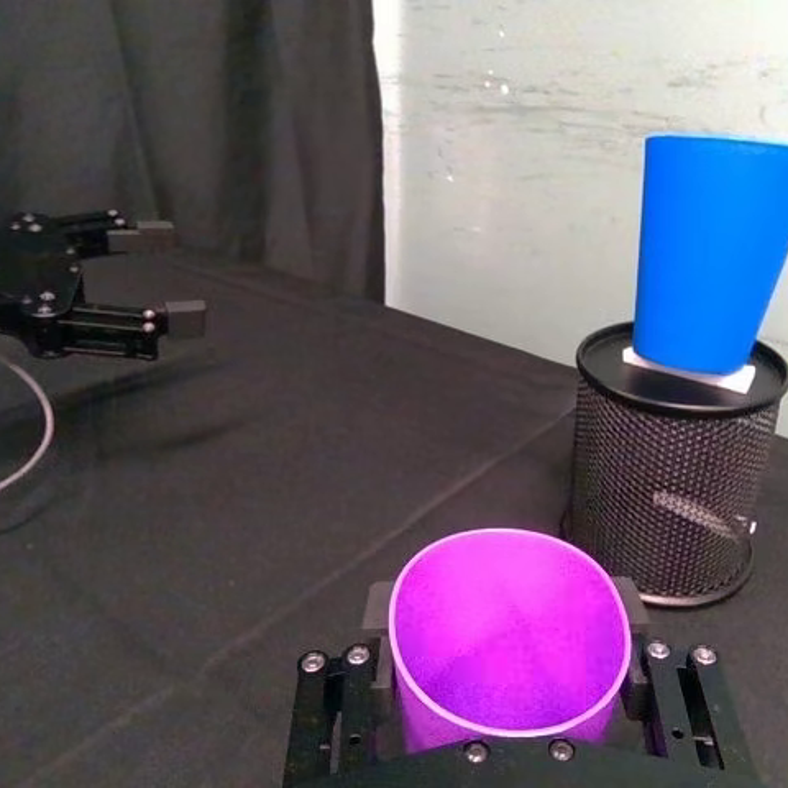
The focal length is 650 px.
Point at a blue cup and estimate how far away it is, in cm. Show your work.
Position in the image: (726, 201)
Edges: (715, 374), (736, 140)
Span in pixels = √((736 − 715)² + (374 − 140)²) = 235 px
True span ≈ 8.2 cm
Depth = focal length × true span ÷ span in pixels = 650 × 8.2 ÷ 235 = 22.7 cm
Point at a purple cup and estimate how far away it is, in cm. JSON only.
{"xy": [508, 623], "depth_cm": 16.7}
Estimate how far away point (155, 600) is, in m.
0.271
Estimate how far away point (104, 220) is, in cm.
35.4
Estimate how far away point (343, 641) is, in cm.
25.5
